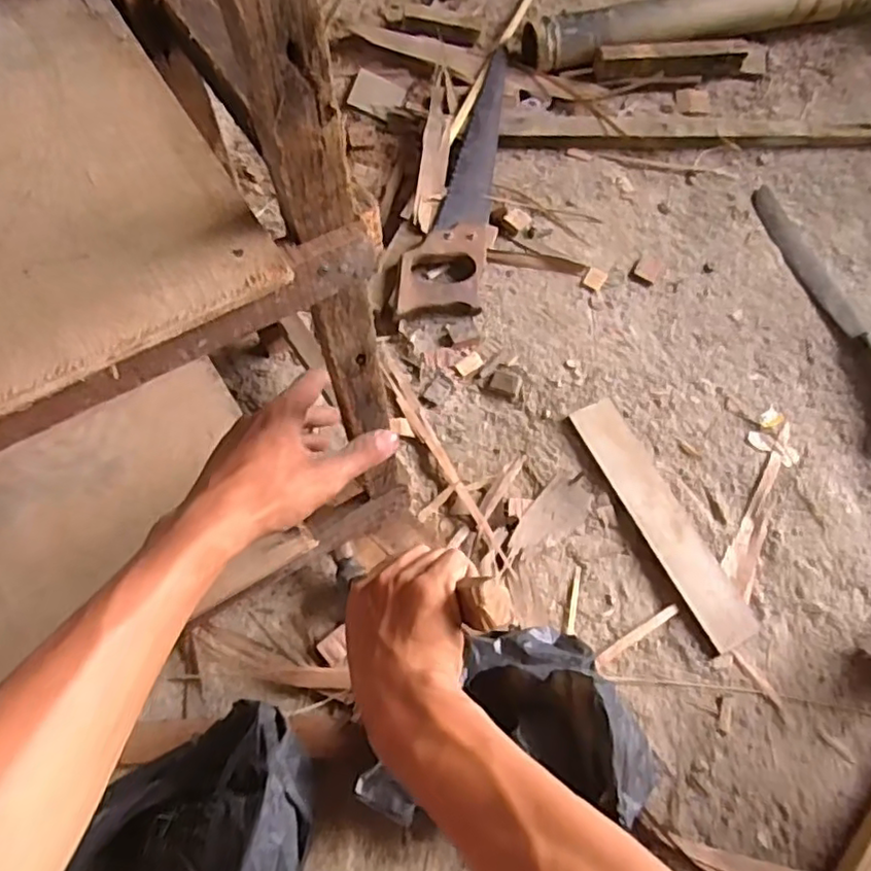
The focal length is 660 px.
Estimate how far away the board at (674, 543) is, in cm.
65.3
